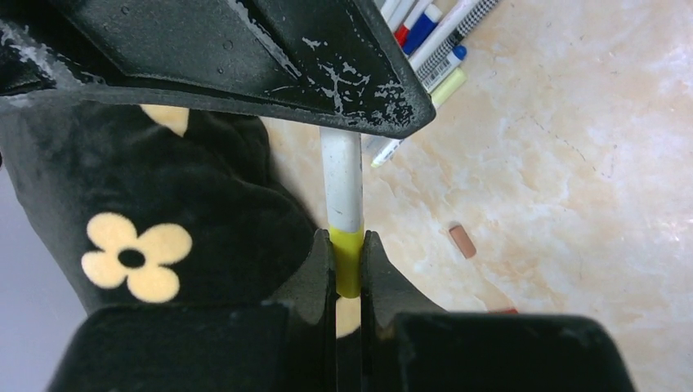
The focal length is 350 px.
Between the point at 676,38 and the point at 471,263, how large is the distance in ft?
0.712

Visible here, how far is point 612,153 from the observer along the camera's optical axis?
0.239 meters

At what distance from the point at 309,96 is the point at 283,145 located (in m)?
0.355

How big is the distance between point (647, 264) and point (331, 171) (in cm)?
26.5

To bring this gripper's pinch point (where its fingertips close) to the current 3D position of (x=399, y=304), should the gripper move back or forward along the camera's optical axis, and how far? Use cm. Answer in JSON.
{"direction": "back", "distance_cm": 7.4}

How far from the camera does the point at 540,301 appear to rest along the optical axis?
30.6cm

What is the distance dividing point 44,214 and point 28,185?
0.034m

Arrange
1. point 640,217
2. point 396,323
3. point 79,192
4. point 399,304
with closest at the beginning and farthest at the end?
point 396,323 → point 399,304 → point 640,217 → point 79,192

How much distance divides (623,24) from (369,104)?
0.722 feet

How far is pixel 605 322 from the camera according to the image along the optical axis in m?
0.280

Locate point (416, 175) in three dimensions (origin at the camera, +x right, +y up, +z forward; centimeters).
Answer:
(6.1, 2.0, 33.7)

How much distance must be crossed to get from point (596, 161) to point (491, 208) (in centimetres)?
8.6

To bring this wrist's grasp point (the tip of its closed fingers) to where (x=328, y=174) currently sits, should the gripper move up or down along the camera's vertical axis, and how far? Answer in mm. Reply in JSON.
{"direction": "up", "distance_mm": 26}

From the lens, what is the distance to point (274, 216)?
0.400 meters

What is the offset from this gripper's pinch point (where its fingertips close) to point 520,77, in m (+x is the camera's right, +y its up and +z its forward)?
(0.124, 0.106, 0.108)

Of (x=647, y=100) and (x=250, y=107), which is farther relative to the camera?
(x=647, y=100)

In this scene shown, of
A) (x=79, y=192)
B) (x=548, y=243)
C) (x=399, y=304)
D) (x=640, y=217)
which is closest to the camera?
(x=399, y=304)

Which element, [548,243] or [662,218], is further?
[548,243]

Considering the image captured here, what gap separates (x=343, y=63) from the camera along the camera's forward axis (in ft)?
0.278

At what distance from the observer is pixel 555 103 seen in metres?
0.250

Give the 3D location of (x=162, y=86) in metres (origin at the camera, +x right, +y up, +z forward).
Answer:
(-0.044, 0.025, 0.081)

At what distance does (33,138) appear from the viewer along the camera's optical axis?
0.345m

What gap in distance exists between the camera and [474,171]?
302 mm

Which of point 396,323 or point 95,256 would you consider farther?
point 95,256

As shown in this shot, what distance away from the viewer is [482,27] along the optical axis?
0.261 meters

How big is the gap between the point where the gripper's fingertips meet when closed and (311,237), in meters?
0.284

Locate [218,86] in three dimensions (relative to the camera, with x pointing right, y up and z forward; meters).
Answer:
(-0.033, 0.027, 0.086)
